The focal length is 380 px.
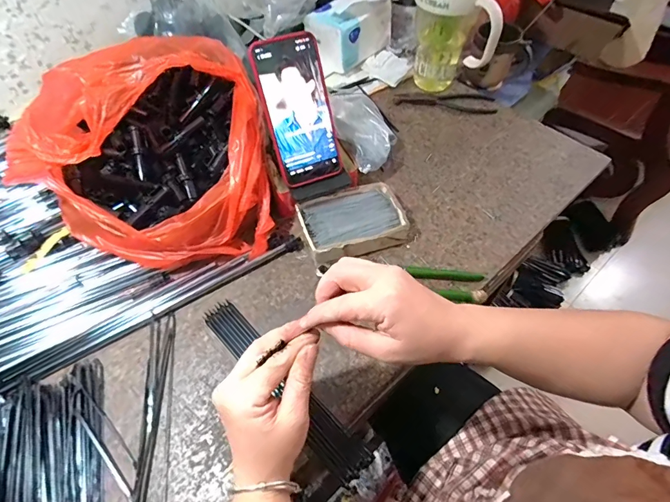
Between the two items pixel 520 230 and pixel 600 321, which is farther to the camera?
pixel 520 230

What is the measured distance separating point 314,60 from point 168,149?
208 millimetres

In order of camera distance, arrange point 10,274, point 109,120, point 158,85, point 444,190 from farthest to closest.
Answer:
point 444,190 → point 158,85 → point 10,274 → point 109,120

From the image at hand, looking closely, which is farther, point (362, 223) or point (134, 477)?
point (362, 223)

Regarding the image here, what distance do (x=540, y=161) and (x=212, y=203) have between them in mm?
500

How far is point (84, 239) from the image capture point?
454mm

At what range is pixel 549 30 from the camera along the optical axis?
96.4 cm

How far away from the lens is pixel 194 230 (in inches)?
17.45

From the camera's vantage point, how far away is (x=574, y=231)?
1412 mm

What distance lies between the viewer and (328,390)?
0.40 meters

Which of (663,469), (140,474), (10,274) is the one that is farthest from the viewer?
(10,274)

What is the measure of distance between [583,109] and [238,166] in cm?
146.1

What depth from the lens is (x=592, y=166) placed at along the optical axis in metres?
0.59

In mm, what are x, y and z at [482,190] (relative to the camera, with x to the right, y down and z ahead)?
(217, -89, 560)

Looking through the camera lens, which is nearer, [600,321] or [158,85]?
[600,321]

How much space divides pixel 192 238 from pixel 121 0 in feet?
1.45

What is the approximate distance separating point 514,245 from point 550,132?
252 millimetres

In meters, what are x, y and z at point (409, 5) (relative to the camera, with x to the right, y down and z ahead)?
(0.140, -0.461, 0.717)

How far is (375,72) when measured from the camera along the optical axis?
0.71 metres

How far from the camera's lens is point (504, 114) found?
66.5cm

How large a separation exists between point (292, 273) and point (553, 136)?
0.49 m

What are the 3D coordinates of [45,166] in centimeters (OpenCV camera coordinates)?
(-29.9, -8.8, 39.5)

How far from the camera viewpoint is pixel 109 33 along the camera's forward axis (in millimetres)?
611
